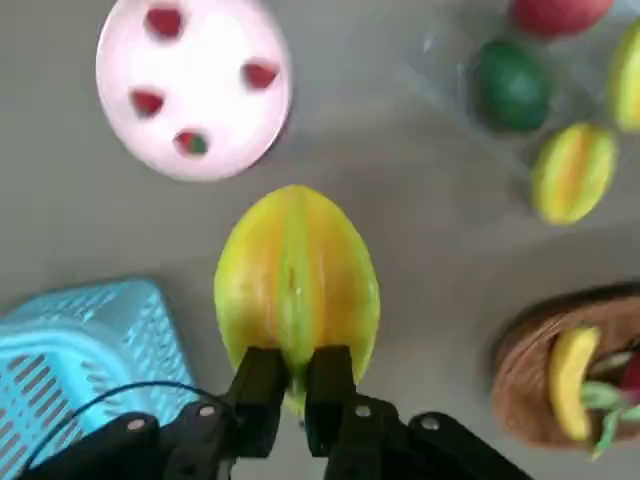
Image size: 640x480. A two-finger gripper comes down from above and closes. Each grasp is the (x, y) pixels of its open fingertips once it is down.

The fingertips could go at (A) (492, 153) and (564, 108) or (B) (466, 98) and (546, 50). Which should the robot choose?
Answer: B

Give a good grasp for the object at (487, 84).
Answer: [[501, 134], [524, 39]]

